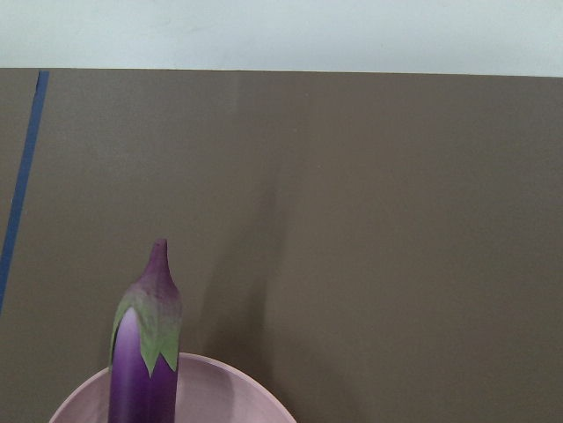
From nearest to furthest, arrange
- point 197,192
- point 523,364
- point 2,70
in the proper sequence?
point 523,364 < point 197,192 < point 2,70

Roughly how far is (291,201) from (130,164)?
13.1 centimetres

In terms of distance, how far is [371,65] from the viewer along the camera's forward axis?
379mm

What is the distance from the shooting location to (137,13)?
44.0 centimetres

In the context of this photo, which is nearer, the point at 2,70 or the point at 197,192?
the point at 197,192

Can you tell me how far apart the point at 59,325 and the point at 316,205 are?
213mm

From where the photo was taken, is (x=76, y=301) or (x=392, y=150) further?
(x=76, y=301)

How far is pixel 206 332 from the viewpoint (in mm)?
286

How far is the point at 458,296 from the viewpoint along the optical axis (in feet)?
0.86

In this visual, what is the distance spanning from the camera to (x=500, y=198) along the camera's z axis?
0.874 feet

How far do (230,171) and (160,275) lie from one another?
0.10 meters

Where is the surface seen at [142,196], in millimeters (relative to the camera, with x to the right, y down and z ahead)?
(-106, -13, 312)

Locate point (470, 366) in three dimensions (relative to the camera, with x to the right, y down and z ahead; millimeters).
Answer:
(118, 95, 254)

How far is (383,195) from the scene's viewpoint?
280mm

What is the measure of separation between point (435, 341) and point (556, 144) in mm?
151

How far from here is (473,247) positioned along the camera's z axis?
26.5cm

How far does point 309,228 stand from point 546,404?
0.18 m

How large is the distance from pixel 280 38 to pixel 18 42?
30.7cm

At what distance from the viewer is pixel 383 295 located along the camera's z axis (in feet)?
0.89

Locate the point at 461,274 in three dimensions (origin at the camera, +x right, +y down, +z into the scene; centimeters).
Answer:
(11.6, 3.9, 26.4)

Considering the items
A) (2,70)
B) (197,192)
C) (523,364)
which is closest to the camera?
(523,364)

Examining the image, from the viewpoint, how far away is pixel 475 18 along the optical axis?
366 millimetres
